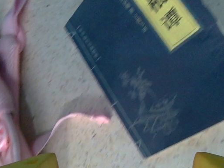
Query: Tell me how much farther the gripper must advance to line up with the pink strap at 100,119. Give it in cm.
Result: About 10.7 centimetres
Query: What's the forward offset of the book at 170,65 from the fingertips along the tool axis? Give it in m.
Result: About 0.092 metres
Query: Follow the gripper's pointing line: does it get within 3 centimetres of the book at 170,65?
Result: No
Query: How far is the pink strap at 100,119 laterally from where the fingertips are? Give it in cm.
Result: 2.9 centimetres to the left
